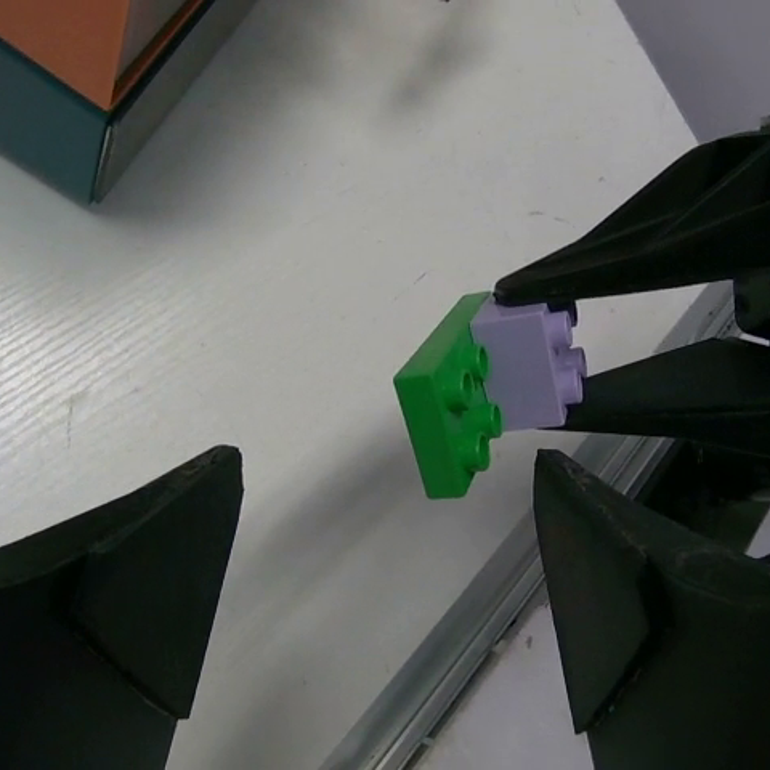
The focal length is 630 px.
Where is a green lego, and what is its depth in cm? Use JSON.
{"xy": [453, 421], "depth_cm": 14.5}
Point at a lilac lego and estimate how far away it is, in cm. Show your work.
Position in the image: (538, 369)
Edge pixels: (519, 306), (547, 426)
Apparent span = √((547 - 519)² + (426 - 306)²) = 123 px
Physical span ≈ 3.2 cm
Depth = focal length × physical span / apparent span = 630 × 3.2 / 123 = 16.4 cm
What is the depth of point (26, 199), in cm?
28.2
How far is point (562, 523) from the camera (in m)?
0.12
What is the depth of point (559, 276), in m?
0.16
